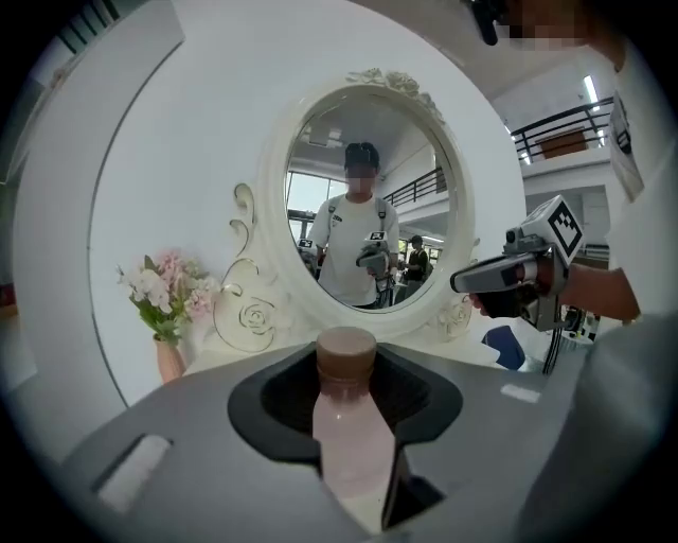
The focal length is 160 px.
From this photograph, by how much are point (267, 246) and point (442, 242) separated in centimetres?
44.8

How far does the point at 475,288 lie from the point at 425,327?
25.1 cm

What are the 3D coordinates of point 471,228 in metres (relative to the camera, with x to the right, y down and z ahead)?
(0.389, -0.121, 0.388)

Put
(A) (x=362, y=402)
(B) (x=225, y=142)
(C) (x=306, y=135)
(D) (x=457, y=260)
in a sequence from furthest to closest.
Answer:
(D) (x=457, y=260) > (C) (x=306, y=135) > (B) (x=225, y=142) > (A) (x=362, y=402)

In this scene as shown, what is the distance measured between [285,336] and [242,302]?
0.337ft

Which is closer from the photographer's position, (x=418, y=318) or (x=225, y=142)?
(x=225, y=142)

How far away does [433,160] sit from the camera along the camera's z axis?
1.303ft

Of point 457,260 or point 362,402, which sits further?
point 457,260

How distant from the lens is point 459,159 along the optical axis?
35.4 centimetres

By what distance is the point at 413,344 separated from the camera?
1.199 ft

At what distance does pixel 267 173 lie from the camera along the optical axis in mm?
242

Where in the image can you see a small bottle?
(349, 447)

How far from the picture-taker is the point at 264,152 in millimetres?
238

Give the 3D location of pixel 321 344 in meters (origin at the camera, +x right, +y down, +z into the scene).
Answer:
(-0.010, 0.041, 0.083)

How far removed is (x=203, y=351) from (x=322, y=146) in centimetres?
50.5

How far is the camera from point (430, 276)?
0.411 metres

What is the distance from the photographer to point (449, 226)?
0.415 meters

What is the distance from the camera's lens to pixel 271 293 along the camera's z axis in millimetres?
270
